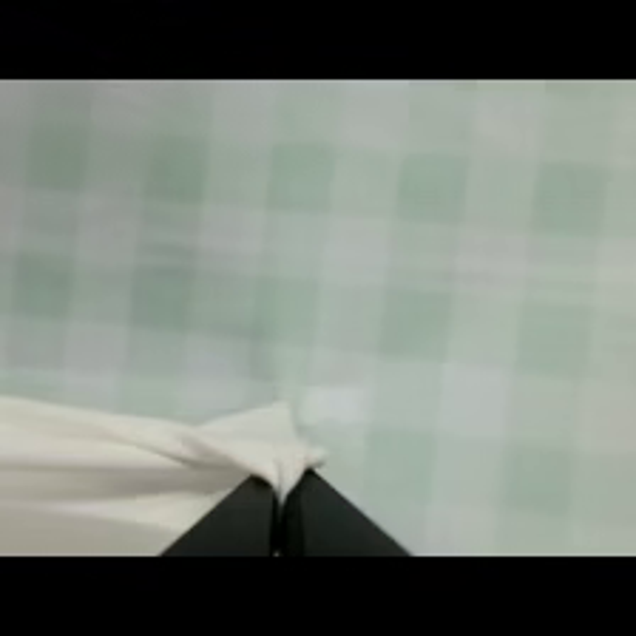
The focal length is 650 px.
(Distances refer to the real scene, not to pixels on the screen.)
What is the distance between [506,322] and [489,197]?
77 millimetres

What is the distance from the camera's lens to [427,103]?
1.315 feet

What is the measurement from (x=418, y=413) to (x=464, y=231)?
11.4 centimetres

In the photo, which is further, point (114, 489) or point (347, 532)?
point (114, 489)

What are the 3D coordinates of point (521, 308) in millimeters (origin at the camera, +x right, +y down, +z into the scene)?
(148, -27, 393)

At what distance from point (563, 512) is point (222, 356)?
8.82 inches

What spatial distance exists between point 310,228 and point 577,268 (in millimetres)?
162

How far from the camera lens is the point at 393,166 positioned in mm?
401

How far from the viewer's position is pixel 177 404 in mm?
411

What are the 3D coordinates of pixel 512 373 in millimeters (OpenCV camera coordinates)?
(142, 12, 391)

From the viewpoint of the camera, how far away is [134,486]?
1.207 ft

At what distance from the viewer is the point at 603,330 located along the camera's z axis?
1.270 ft

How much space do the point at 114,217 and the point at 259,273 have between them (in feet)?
0.332

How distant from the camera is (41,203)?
1.390ft

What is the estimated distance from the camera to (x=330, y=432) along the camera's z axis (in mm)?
401

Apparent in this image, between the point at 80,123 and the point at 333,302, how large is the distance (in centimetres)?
20.1

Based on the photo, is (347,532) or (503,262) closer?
(347,532)

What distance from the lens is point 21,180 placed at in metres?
0.425

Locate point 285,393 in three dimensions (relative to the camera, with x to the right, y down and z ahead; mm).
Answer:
(6, 25, 404)

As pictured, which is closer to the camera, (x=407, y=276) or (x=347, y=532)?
(x=347, y=532)

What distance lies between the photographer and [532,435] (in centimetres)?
38.8
